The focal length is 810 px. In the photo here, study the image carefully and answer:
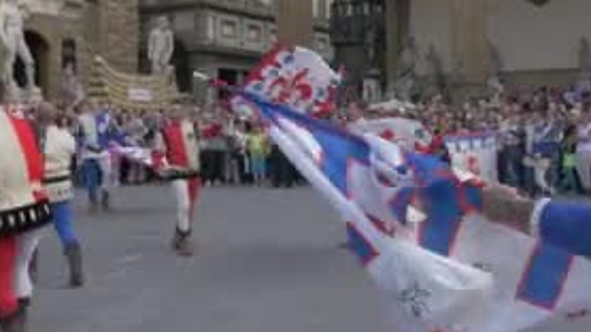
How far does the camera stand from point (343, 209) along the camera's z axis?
337 centimetres

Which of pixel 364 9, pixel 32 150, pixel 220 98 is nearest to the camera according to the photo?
pixel 32 150

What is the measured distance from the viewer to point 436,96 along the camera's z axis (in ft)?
88.4

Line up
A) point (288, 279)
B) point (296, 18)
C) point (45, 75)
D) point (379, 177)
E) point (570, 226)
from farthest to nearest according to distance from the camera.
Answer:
point (45, 75), point (296, 18), point (288, 279), point (379, 177), point (570, 226)

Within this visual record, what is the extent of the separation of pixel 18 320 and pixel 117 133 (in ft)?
45.9

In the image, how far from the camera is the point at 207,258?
399 inches

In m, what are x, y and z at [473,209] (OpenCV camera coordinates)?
(0.57, 0.14, 2.59)

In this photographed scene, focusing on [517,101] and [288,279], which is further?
[517,101]

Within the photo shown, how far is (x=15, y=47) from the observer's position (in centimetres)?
3101

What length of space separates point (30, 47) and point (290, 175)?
2056 cm

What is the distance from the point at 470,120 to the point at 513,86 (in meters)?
15.1

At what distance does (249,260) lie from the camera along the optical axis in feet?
32.5

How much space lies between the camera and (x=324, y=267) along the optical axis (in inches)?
367

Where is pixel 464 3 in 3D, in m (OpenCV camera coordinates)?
(5.63, -5.42, 26.35)

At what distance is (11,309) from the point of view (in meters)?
6.10

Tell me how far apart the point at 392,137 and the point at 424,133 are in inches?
21.7

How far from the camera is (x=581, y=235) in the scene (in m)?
1.93

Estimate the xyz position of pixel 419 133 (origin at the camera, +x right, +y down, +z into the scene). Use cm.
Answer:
(156, -41, 1005)

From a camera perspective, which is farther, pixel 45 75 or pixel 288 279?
pixel 45 75

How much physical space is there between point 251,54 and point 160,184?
28.2 m

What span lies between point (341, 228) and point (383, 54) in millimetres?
34016

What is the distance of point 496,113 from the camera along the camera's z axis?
64.7 feet

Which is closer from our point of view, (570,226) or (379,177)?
(570,226)
